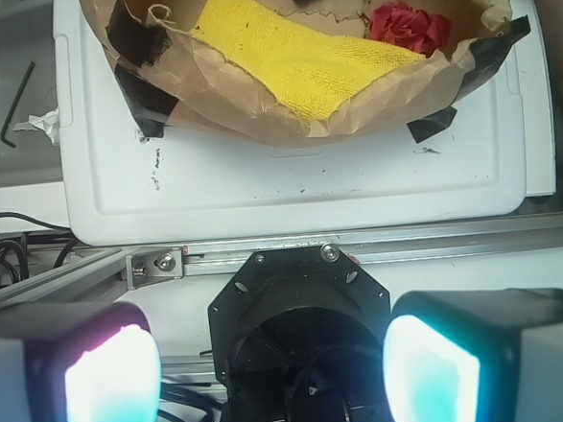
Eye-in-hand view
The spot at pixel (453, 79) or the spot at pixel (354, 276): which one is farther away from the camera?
The spot at pixel (354, 276).

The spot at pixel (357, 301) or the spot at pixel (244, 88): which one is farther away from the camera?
The spot at pixel (357, 301).

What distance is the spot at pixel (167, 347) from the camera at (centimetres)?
27.6 cm.

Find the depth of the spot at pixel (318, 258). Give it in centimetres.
27.0 cm.

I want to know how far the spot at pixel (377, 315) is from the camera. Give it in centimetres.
27.3 cm.

